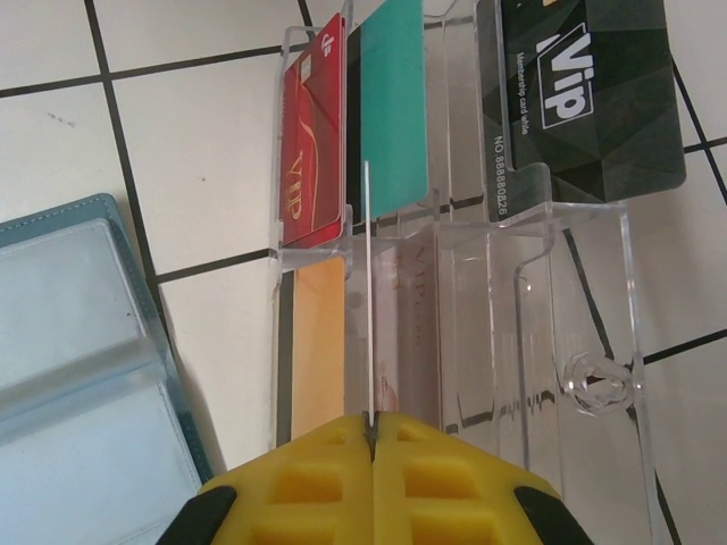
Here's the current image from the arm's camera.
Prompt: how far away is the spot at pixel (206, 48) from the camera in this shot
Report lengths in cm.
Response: 22

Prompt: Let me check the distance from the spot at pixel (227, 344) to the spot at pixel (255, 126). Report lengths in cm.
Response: 10

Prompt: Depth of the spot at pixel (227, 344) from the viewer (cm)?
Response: 19

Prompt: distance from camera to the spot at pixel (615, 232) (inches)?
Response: 9

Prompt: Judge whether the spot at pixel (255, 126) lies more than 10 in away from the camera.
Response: No

